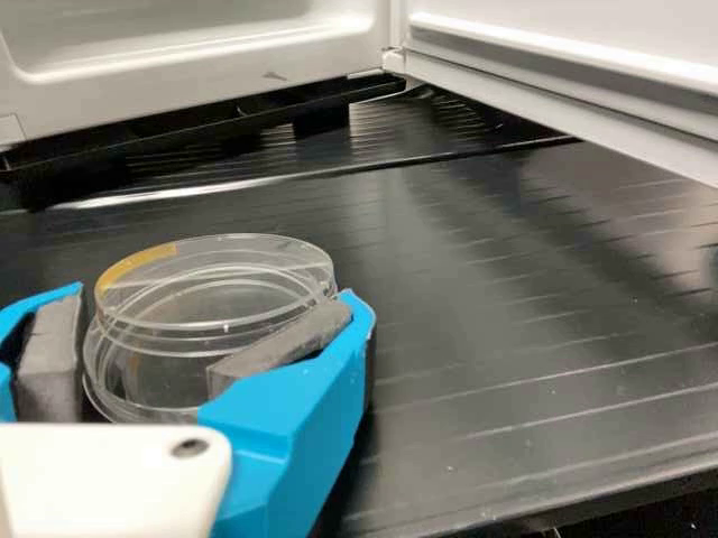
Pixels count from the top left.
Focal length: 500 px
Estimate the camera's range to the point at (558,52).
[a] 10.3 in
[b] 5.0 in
a
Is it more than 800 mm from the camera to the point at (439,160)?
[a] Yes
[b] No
b
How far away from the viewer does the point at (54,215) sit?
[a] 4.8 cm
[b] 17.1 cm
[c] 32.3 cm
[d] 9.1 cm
c
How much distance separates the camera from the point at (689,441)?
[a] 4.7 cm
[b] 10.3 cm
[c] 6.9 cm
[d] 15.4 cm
d
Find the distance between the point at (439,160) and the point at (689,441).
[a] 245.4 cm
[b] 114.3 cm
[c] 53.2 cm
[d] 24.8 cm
d
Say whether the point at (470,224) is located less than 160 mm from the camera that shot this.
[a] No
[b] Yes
a
